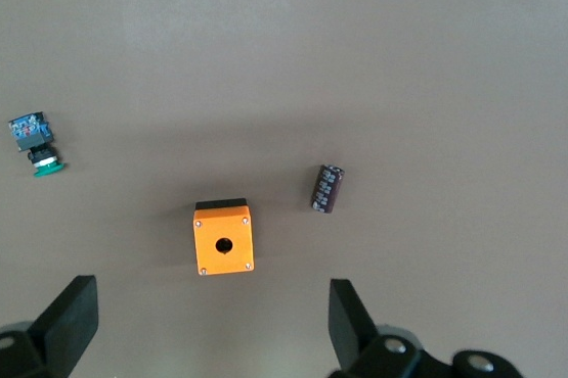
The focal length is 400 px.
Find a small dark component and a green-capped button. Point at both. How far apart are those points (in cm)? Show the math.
Small dark component: pixel (326, 189), depth ≈ 53.6 cm
Green-capped button: pixel (36, 143), depth ≈ 48.9 cm
Difference in the image plane ≈ 37.5 cm
Depth difference = 53.6 − 48.9 = 4.7 cm
Straight-line distance = √(difference in the image plane² + depth difference²) = √(37.5² + 4.7²) = 37.8 cm
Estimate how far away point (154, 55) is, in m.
0.504
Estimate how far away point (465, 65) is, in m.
0.535
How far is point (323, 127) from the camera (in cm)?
54.1
